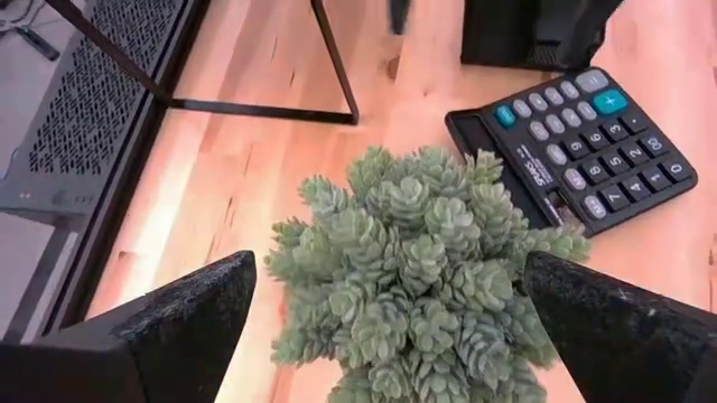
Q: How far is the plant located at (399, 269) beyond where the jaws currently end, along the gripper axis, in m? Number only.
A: 0.024
